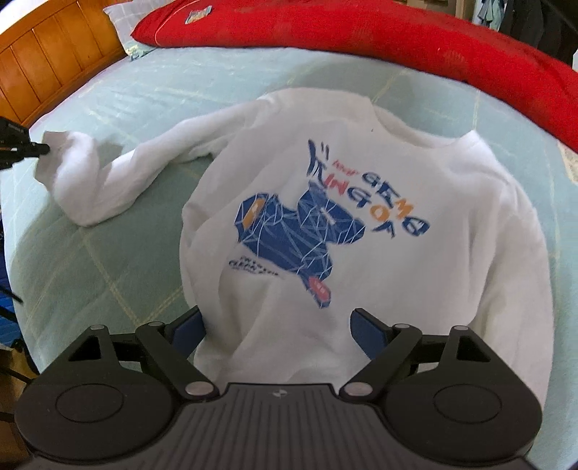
Is the point at [82, 304] more distant from the camera than 12 inches? (Y/N)
N
How far is the point at [421, 87] from where the picture was taken (inches)? Answer in a sentence.
The z-distance from the camera to the point at [421, 87] is 13.7 inches.
Which one is closer to the lens, the point at [305, 413] or the point at [391, 123], in this image? Answer in a sentence.
Of the point at [305, 413] and the point at [391, 123], the camera is closer to the point at [305, 413].
What is the depth value of the point at [393, 31] (inches)? Answer in a sentence.
Along the camera's viewing axis, the point at [393, 31] is 14.1 inches out.
Camera distance of the point at [175, 138] (inches)? Answer in a sentence.
The depth of the point at [175, 138] is 11.1 inches.
What depth would a depth sensor at the camera report for the point at [81, 291] (inches)? Answer in a sentence.
The z-distance from the camera to the point at [81, 291] is 8.8 inches.
How much is the distance from the point at [421, 87] to the point at [81, 291] (inches)? Answer in a sentence.
A string stretched from the point at [421, 87] to the point at [81, 291] would measure 22.1 inches.
how far is it the point at [305, 413] to the point at [393, 31]
Give it in inches. Answer in a sentence.
Measured point to point, the point at [305, 413] and the point at [393, 31] are 23.3 inches apart.
